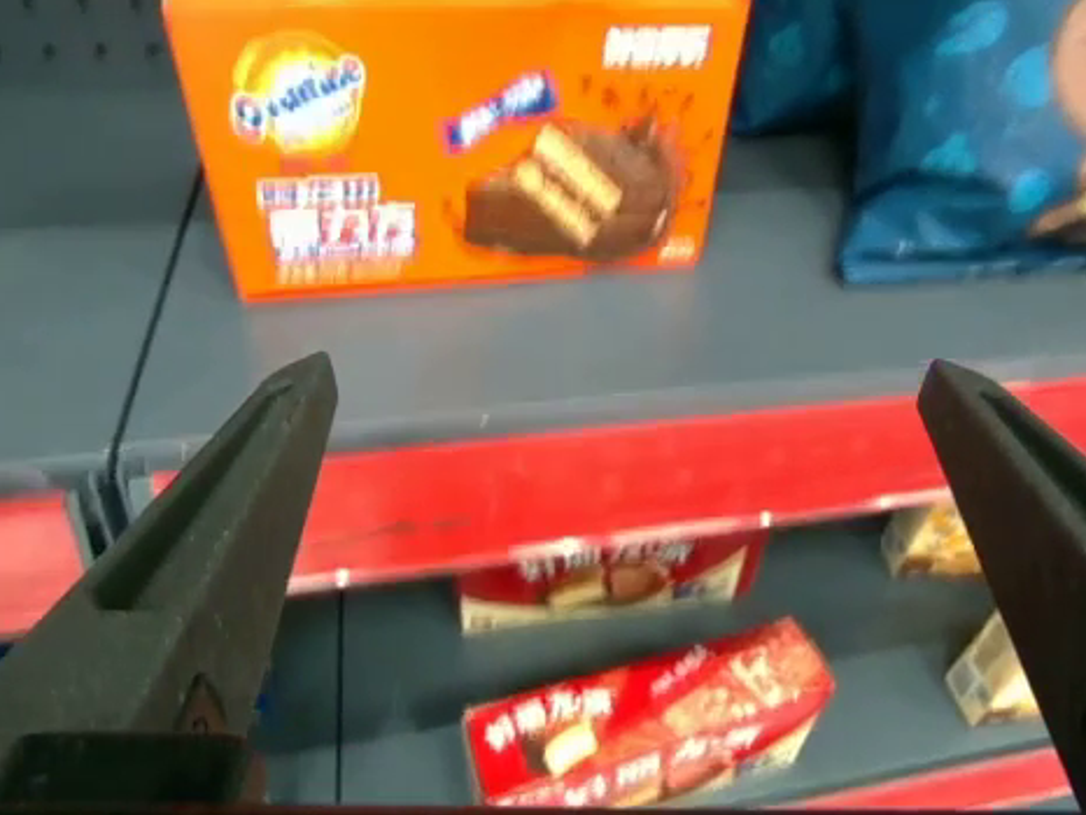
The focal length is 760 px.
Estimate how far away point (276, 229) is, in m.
0.255
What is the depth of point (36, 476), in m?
0.213
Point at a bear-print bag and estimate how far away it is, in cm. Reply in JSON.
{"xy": [1082, 117], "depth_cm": 27.8}
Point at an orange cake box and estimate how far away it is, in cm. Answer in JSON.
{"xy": [455, 136], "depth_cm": 25.3}
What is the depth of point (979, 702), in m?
0.594
